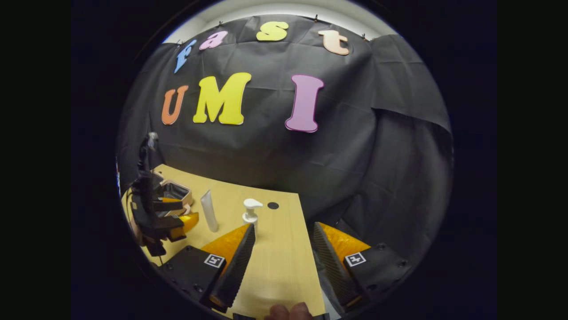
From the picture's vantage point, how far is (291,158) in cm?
77.4

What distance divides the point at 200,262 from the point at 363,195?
3.136 feet

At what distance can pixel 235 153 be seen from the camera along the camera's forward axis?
76.9cm

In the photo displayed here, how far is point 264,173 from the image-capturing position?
0.82 m

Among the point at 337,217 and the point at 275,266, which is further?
the point at 337,217

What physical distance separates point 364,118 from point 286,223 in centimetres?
76.2

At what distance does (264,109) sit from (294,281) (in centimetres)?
82.3

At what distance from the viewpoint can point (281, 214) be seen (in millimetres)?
664

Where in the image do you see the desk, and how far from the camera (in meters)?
[284,266], 0.388 meters

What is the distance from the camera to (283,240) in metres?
0.51

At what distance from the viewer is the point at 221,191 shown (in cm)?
75.3

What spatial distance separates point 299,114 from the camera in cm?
66.4

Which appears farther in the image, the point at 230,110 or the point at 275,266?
the point at 230,110

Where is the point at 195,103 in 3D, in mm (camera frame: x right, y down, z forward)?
(-512, -472, 659)

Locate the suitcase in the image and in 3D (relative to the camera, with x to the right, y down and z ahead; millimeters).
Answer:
(173, 192), at (-542, 106, 573)

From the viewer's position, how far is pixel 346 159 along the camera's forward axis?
768 mm

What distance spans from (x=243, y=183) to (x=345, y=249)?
80.9 cm

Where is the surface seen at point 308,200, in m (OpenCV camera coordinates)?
(0.166, 0.191, 0.884)

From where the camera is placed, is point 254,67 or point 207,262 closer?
point 207,262
